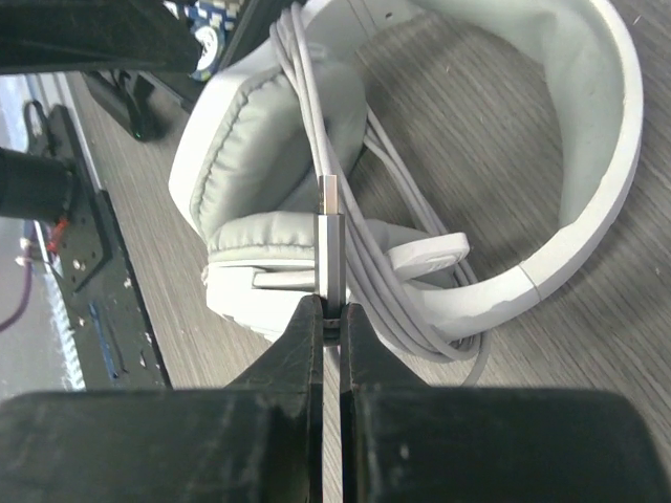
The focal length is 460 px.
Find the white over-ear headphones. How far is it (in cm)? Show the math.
Position in the image: (242, 177)
Edges: (170, 180), (631, 180)
Span in pixels = 631 − 170 = 461 px
Physical span ≈ 18.6 cm
Distance from the camera = focal length × physical span / span in pixels = 460 × 18.6 / 461 = 18.6 cm
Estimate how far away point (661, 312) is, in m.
0.184
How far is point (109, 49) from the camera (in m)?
0.152
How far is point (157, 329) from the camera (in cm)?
36.6
